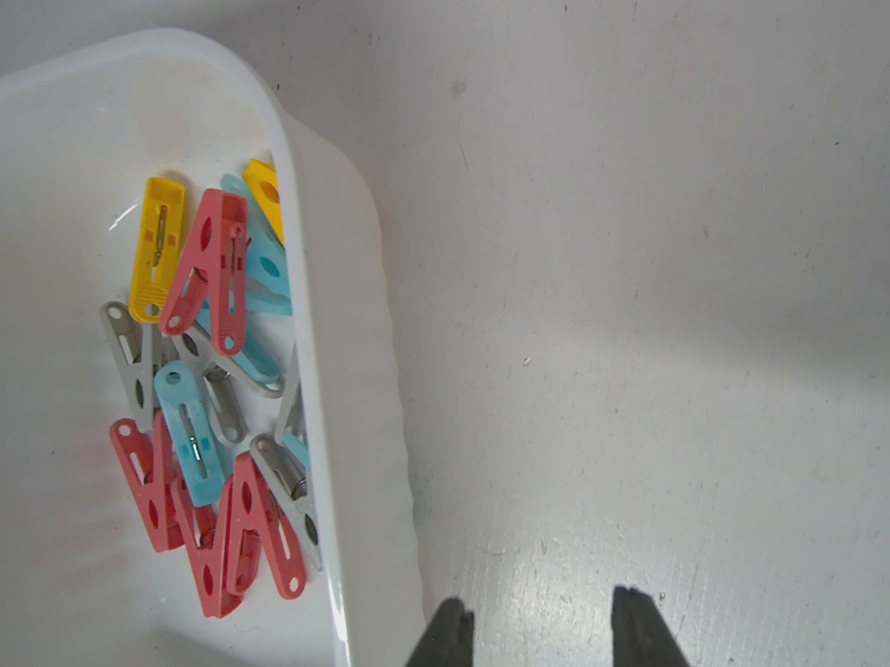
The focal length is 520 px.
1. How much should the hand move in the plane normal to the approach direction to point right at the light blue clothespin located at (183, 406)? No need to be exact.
You'd move 12 cm to the left and 3 cm down.
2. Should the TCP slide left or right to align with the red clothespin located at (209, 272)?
I'm going with left.
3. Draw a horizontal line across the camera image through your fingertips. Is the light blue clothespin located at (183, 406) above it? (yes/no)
Yes.
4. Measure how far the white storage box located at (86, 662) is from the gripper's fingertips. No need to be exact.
Approximately 21 cm.
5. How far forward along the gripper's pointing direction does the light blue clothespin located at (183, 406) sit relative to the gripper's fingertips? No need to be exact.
Estimated 10 cm.
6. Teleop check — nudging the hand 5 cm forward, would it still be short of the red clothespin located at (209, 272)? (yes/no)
Yes.
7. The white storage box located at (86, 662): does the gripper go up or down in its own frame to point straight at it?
In the gripper's frame, the vertical direction toward the white storage box located at (86, 662) is down.
